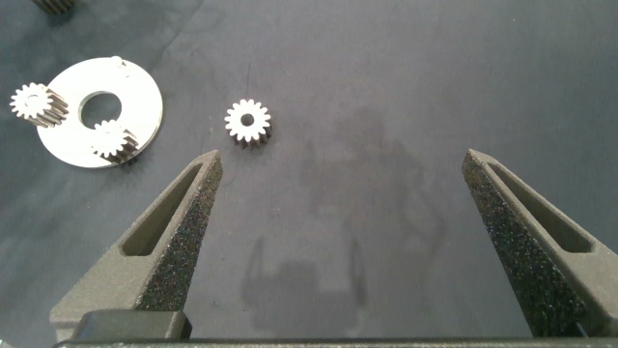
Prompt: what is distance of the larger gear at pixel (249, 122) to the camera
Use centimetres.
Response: 36.9 cm or so.

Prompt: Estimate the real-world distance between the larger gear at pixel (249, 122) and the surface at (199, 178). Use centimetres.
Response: Best guess: 27.5 cm.

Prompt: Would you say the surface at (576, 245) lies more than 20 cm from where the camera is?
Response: no

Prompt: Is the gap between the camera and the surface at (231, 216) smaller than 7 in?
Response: no

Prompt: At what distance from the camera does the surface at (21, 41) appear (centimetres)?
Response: The camera is 38.9 cm from the surface at (21, 41).

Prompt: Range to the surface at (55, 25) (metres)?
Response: Roughly 0.397 m.

